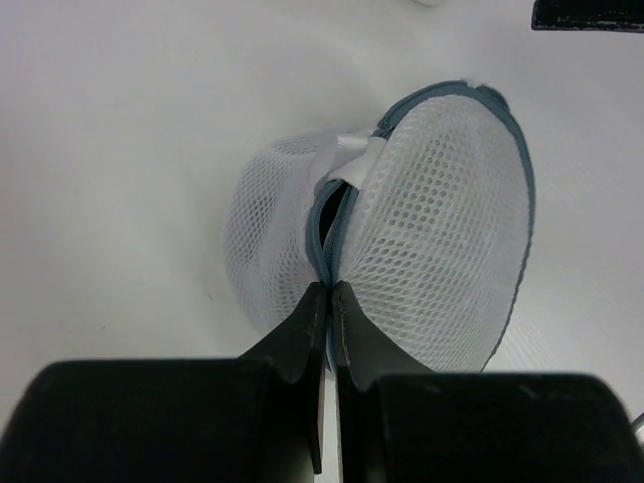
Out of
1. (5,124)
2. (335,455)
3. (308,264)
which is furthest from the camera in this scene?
(5,124)

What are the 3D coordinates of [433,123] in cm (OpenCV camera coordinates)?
(4.3, -4.8, 15.8)

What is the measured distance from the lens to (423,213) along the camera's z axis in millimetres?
159

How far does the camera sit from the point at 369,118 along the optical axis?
0.348 meters

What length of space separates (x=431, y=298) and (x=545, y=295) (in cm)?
20.5

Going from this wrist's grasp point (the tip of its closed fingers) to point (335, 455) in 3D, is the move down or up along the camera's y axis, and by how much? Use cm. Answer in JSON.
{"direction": "down", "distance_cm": 14.1}

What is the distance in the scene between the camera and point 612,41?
0.371 m

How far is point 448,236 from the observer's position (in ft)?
0.552

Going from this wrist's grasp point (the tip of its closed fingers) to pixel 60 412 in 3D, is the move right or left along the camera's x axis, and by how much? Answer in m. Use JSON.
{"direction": "left", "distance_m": 0.023}

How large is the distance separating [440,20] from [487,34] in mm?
47

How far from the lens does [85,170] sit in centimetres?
32.9

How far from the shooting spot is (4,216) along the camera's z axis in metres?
0.319

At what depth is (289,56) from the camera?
0.356 meters

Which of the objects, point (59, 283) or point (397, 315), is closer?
point (397, 315)

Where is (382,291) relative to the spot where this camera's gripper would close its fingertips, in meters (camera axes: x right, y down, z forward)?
(0.021, 0.000, 0.006)

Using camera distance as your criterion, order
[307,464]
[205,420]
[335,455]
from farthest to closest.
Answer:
[335,455], [307,464], [205,420]

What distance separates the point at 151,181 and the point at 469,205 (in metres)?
0.264

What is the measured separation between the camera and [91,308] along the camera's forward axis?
0.308 m

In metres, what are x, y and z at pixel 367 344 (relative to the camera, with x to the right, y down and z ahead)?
(0.009, 0.023, 0.087)

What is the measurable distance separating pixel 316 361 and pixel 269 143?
286 millimetres

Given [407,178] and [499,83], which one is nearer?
[407,178]

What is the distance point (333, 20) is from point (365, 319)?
34.7 cm

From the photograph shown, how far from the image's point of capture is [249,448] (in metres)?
0.033

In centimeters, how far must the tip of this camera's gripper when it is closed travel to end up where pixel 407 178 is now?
5.3

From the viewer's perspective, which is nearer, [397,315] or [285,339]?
[285,339]

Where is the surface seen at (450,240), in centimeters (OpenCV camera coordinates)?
(5.3, -0.1, 16.9)

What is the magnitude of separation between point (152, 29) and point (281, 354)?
0.382 metres
